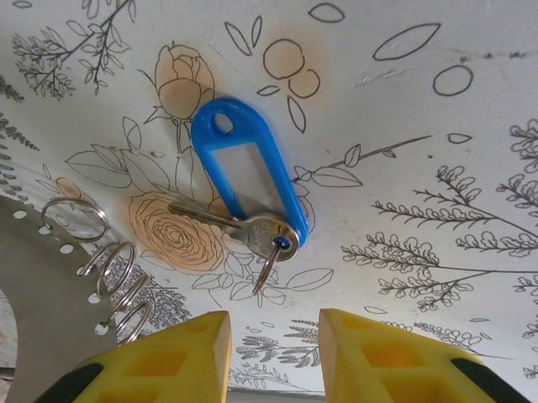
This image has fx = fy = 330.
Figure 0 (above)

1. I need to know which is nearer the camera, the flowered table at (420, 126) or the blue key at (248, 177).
the flowered table
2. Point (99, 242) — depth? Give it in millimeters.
138 mm
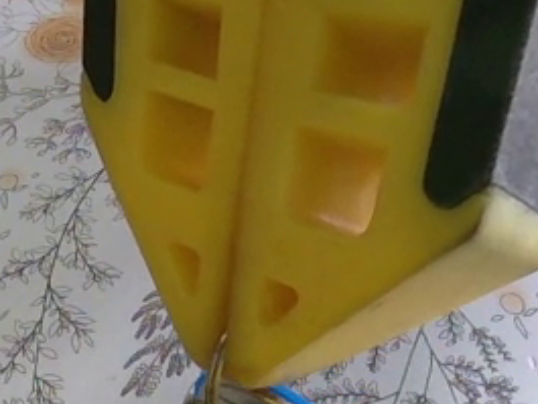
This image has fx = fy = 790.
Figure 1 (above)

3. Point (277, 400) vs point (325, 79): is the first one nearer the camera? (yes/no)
no
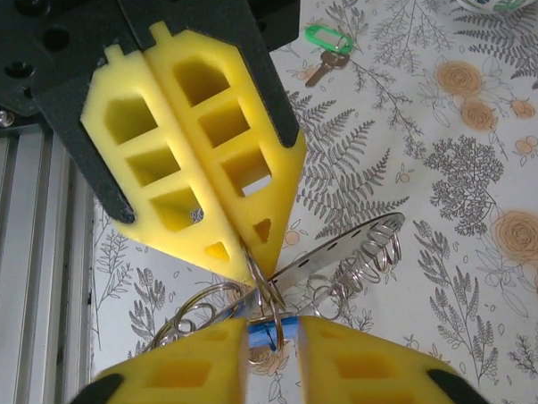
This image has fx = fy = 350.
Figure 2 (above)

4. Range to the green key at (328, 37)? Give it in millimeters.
330 mm
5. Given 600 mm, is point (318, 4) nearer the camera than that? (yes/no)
yes
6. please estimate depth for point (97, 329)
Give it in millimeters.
232 mm
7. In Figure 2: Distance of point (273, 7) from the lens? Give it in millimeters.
115 mm
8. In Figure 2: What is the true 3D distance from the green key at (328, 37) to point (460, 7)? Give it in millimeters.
138 mm
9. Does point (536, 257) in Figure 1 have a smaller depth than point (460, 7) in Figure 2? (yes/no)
yes
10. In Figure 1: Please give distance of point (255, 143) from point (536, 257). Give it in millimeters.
33 mm
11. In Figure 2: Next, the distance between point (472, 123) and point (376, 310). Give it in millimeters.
178 mm
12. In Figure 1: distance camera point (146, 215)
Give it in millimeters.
91 mm
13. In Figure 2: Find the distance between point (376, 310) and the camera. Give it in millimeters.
231 mm
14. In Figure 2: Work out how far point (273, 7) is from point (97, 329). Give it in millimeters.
223 mm
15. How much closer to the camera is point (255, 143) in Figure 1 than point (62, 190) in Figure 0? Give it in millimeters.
42 mm
